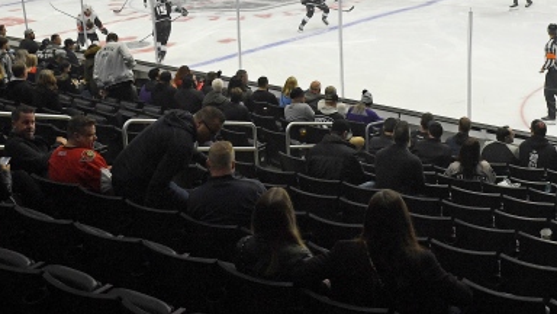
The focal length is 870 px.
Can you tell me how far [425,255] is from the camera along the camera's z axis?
3.75 meters

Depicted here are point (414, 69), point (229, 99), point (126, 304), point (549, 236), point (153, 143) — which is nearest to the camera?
point (126, 304)

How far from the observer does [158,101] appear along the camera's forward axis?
37.3ft

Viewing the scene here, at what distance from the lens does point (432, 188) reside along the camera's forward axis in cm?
746

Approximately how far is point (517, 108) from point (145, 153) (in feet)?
29.2

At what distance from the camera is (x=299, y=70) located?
52.6 ft

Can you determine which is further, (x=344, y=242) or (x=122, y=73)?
(x=122, y=73)

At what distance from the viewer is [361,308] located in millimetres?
3653

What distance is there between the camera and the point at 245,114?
10318 mm

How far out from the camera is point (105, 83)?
40.8 feet

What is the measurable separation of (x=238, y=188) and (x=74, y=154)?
4.63 feet

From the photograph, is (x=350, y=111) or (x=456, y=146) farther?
(x=350, y=111)

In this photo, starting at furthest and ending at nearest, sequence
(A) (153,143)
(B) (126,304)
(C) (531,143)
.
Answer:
(C) (531,143)
(A) (153,143)
(B) (126,304)

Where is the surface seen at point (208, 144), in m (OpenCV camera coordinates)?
(-0.72, -0.13, 8.93)

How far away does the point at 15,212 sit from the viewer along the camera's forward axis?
4808 mm

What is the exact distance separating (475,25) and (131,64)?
8.27m

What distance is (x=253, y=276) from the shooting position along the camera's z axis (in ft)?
13.1

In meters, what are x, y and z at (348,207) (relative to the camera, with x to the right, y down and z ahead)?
(0.50, 0.36, 6.27)

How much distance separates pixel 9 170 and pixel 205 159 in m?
3.20

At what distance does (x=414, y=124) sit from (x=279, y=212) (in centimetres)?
895

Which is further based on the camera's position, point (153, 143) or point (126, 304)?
point (153, 143)

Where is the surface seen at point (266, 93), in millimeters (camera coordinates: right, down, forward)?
(-171, -868, 12010)

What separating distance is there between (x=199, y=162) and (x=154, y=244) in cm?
349
